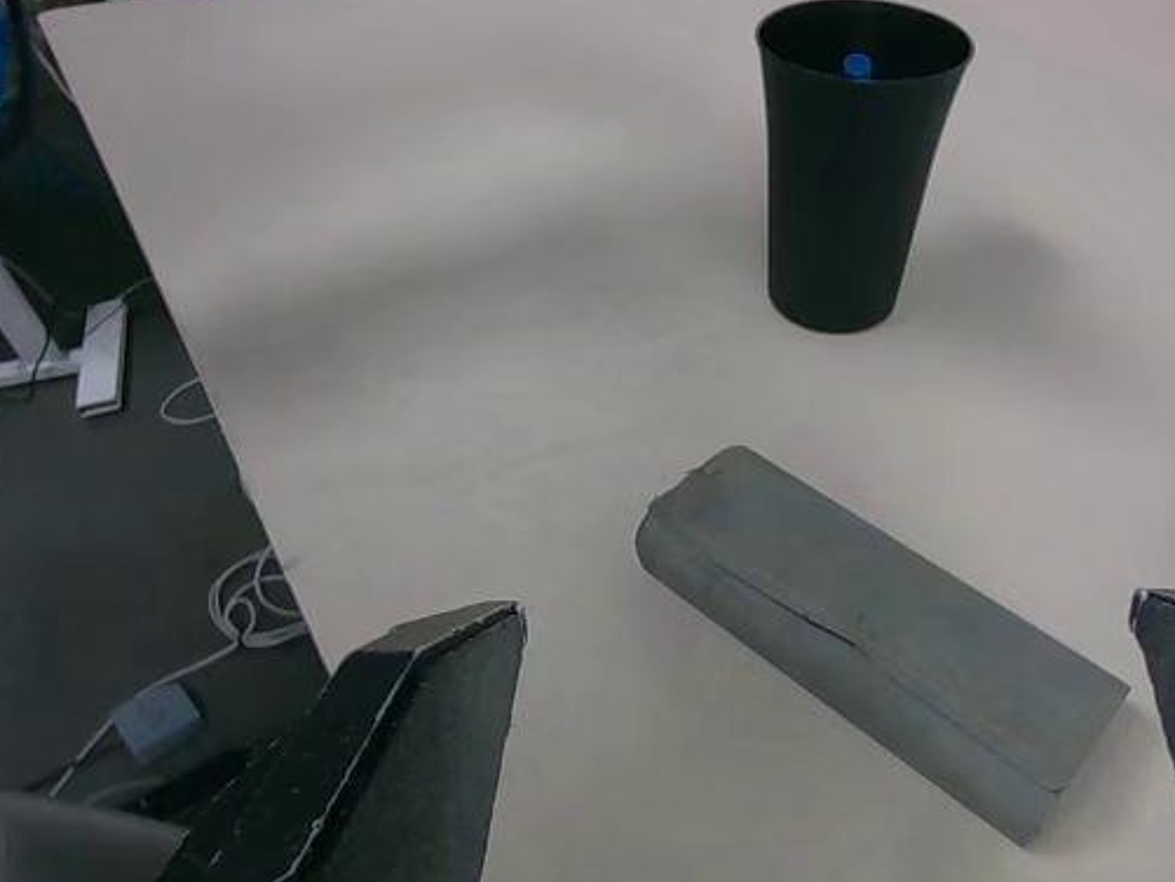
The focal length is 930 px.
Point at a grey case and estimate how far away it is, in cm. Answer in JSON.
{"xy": [993, 707], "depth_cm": 24.9}
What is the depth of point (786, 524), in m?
0.289
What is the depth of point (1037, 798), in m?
0.235
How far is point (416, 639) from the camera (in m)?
0.084
